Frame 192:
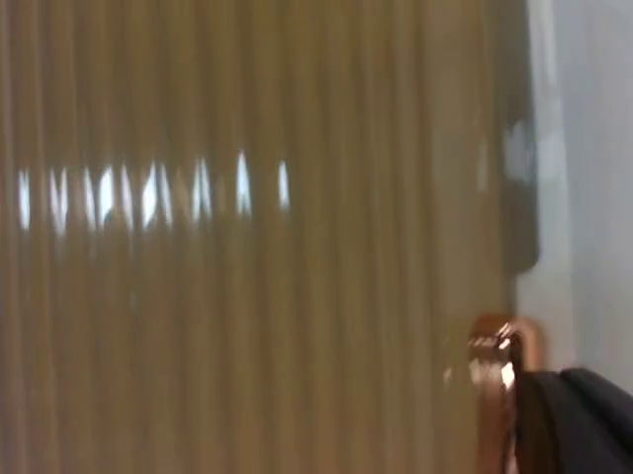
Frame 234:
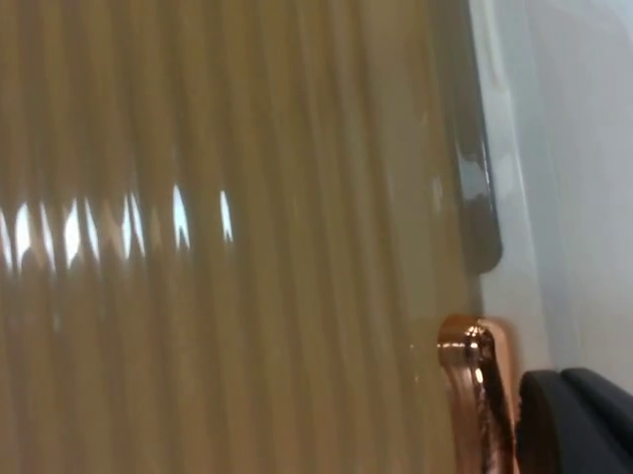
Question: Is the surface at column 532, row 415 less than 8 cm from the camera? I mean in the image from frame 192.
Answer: no

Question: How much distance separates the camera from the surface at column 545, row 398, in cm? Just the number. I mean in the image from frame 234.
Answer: 10.4

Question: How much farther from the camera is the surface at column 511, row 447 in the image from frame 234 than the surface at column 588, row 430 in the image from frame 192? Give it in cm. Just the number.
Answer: 3.1

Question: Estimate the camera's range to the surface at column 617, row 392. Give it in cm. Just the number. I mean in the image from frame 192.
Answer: 10.7

